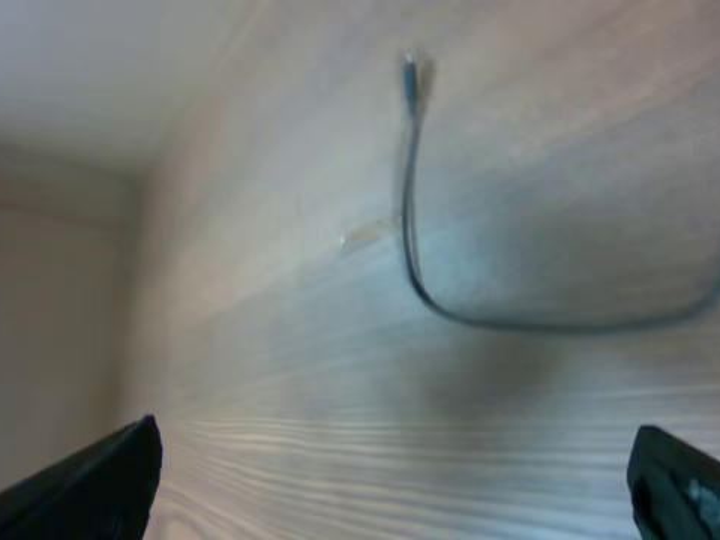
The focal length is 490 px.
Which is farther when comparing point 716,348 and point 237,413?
point 237,413

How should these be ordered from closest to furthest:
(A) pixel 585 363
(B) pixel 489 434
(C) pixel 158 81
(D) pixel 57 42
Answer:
(A) pixel 585 363 → (B) pixel 489 434 → (D) pixel 57 42 → (C) pixel 158 81

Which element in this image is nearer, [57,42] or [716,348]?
[716,348]

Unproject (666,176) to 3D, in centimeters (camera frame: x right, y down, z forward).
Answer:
(12.7, -3.9, 19.1)

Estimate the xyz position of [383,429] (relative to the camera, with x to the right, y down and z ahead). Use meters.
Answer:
(0.016, 0.103, 0.312)

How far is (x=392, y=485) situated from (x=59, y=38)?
2.343ft

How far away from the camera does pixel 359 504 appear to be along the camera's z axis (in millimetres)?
322

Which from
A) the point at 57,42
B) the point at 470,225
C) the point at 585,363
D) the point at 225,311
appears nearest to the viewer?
the point at 585,363

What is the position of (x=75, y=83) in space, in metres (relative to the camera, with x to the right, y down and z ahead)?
(-0.425, -0.281, 0.757)

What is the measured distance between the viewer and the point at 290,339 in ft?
1.40

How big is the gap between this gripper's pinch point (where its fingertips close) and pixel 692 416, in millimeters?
142

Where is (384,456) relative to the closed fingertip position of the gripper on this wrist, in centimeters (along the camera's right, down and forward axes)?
(0.9, 8.4, 21.3)

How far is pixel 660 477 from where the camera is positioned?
0.08m

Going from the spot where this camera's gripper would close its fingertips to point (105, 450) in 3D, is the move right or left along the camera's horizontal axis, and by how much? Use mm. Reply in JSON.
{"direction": "left", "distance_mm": 48}

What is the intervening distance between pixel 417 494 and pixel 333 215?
0.712ft

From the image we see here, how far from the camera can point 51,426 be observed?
837 mm

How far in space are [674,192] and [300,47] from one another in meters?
0.41

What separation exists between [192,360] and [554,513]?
1.651 ft

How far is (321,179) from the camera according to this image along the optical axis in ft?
1.38

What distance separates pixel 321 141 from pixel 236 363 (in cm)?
24.2

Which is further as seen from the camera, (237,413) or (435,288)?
(237,413)

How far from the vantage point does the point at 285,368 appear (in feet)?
1.40

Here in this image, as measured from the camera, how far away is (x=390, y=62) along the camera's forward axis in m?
0.36

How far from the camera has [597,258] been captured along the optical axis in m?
0.21

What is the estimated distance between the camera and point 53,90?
771 millimetres

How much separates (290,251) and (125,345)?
0.62 meters

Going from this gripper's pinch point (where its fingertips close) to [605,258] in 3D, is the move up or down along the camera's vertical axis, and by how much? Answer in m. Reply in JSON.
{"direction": "up", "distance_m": 0.040}
